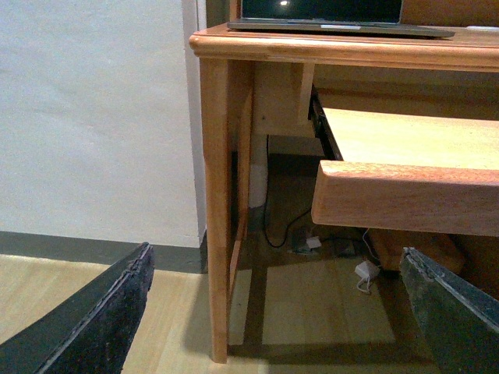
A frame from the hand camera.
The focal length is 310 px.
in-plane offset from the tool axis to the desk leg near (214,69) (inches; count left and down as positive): [2, 0]
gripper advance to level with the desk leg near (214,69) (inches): 14
